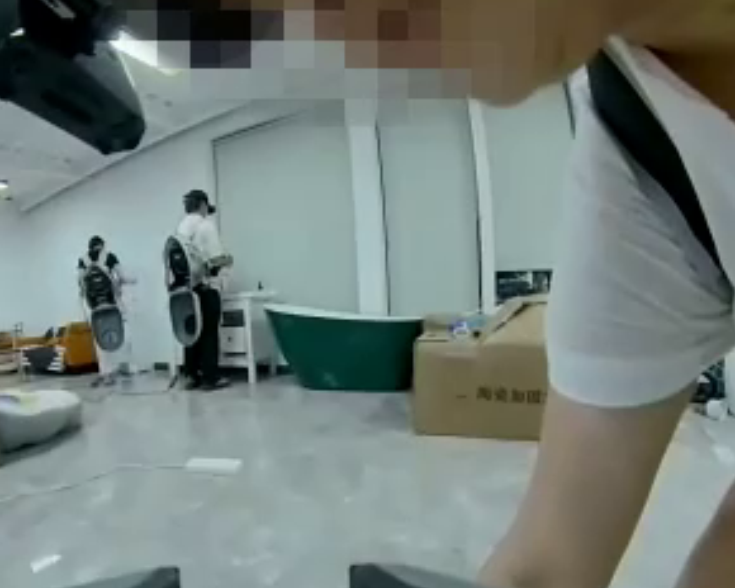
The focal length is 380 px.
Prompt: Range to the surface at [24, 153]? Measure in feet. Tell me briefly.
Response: Around 11.4ft.

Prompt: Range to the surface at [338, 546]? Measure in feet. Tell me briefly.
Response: Close to 2.8ft.

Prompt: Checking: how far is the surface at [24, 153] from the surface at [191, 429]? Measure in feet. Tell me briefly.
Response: 14.4ft or so.

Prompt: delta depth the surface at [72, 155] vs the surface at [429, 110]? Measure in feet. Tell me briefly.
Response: About 2.0ft further away.

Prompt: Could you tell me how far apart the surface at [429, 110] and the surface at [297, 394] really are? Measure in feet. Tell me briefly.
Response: 8.8ft or so.

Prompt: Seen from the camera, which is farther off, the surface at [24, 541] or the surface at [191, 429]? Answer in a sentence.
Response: The surface at [191, 429] lies farther out.

